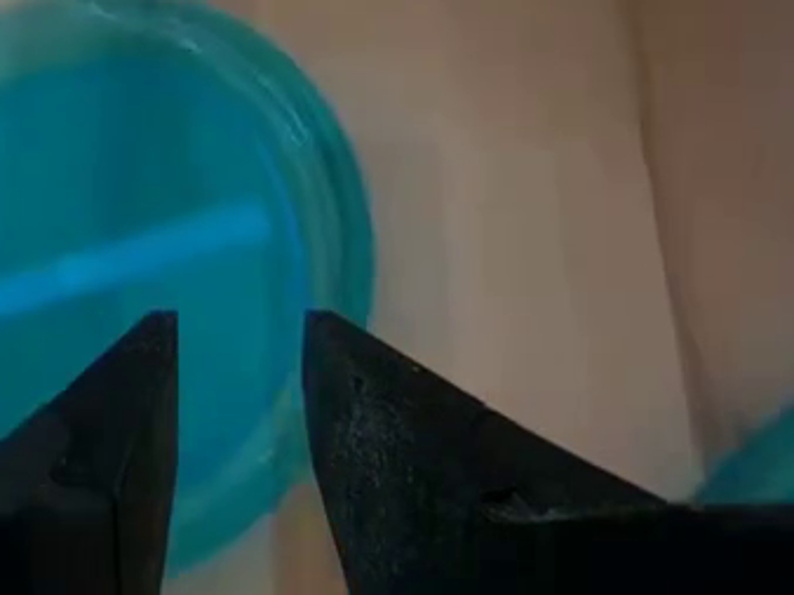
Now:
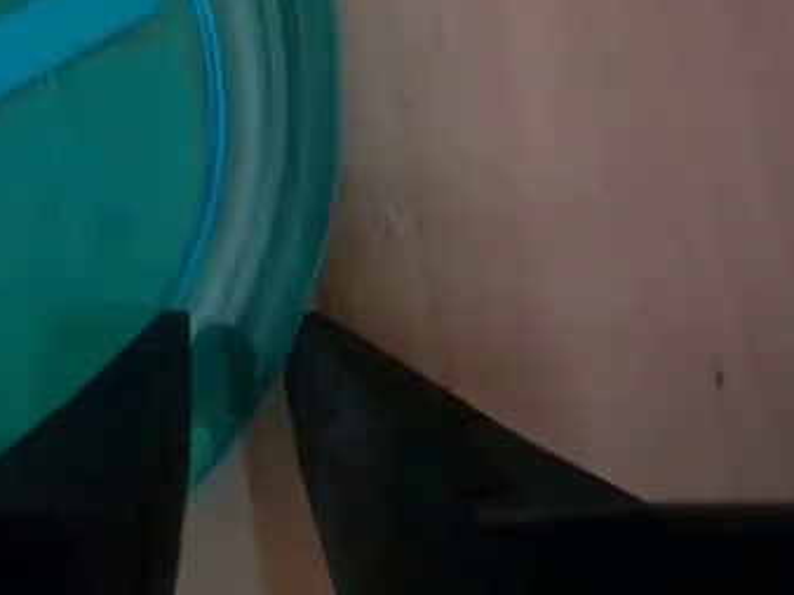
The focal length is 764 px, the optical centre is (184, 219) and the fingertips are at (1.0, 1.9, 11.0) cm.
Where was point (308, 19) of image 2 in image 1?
[356, 248]
